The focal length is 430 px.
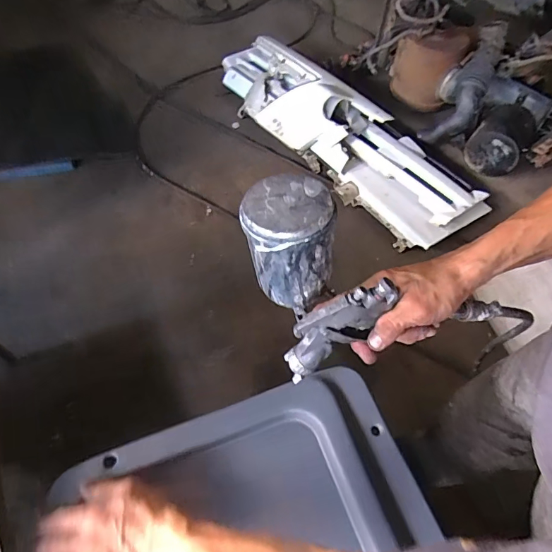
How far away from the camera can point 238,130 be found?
1.760 m

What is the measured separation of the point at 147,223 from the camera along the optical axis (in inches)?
57.31

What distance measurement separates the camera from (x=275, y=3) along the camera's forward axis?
2.099m

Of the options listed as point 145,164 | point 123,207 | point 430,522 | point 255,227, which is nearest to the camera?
point 255,227

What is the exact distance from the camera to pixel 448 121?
5.307 feet

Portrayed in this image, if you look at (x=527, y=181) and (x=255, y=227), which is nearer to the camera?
(x=255, y=227)

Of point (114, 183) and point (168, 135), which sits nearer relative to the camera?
point (114, 183)

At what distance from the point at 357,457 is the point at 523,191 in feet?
4.688

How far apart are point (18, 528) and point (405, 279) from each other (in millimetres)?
898

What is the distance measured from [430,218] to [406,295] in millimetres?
1166

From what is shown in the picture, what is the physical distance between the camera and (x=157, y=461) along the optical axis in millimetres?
501

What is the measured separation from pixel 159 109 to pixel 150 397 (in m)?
1.219

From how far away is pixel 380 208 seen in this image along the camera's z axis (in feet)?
4.983

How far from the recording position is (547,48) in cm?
146.6

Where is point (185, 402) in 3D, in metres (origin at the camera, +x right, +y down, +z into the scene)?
(-0.246, 0.341, 1.168)

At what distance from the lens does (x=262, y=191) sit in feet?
1.164

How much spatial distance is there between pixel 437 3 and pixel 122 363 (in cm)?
170.7

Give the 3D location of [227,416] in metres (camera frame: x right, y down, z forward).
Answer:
(-0.059, 0.171, 0.525)

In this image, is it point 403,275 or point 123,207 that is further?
point 123,207

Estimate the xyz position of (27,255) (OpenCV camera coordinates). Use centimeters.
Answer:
(-76.8, -6.5, 133.0)

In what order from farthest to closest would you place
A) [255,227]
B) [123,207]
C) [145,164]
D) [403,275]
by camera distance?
[145,164] > [123,207] > [403,275] > [255,227]

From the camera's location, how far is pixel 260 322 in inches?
49.93

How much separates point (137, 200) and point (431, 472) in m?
1.226
